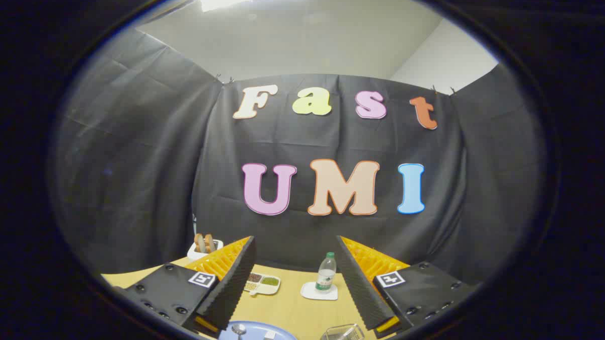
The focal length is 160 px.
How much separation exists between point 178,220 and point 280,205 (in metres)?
0.634

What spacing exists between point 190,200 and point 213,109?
2.411 ft

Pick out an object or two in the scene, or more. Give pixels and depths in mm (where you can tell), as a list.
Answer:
- water bottle (325,271)
- white coaster (314,294): 438 mm
- bench (292,308)
- white holder (204,247): 464 mm
- divided snack tray (261,283): 474 mm

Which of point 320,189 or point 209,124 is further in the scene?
point 209,124

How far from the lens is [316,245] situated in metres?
0.717

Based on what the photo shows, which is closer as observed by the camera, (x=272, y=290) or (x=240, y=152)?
(x=272, y=290)

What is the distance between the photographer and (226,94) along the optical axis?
1.022 metres

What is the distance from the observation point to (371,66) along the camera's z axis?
1468mm

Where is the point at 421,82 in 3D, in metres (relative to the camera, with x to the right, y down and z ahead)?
(1.070, -0.914, 0.981)

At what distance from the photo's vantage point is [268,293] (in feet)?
1.350

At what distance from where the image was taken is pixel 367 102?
2.825ft

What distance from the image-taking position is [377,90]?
86.9 cm

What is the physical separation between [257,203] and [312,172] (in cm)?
33.3

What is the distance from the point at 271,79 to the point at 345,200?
1066mm

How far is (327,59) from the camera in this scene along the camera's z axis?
144.1 cm

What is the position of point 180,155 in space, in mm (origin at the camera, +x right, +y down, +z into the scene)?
(-720, -102, 779)

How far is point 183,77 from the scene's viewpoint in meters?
0.696
